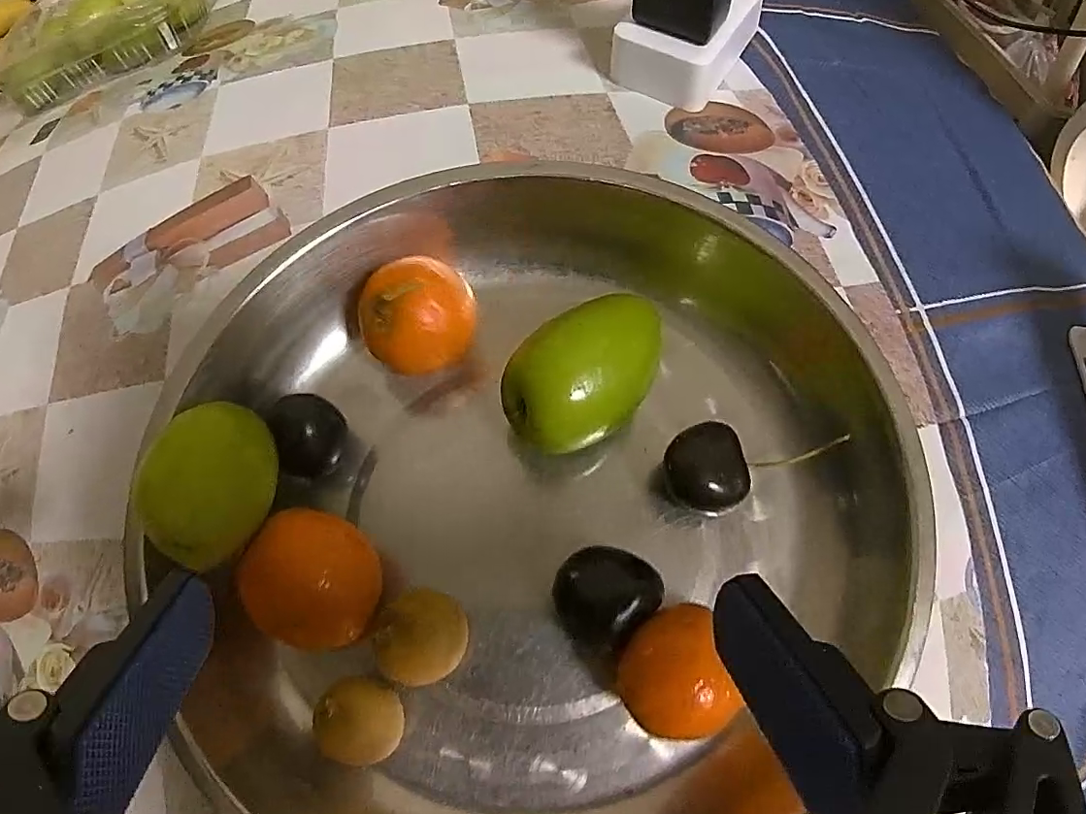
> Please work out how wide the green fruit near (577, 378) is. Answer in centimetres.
For the green fruit near (577, 378), the width is 3.6 centimetres.
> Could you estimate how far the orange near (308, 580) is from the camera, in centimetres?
The distance from the camera to the orange near (308, 580) is 14.6 centimetres.
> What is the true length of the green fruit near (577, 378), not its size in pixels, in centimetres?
The true length of the green fruit near (577, 378), not its pixel size, is 5.0 centimetres.
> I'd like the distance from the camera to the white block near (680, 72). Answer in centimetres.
The white block near (680, 72) appears at a camera distance of 22.4 centimetres.
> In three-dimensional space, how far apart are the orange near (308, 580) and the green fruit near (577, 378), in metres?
Going straight from the orange near (308, 580) to the green fruit near (577, 378) covers 0.089 metres.
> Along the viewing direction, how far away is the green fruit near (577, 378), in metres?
Measured from the camera, the green fruit near (577, 378) is 0.158 metres away.
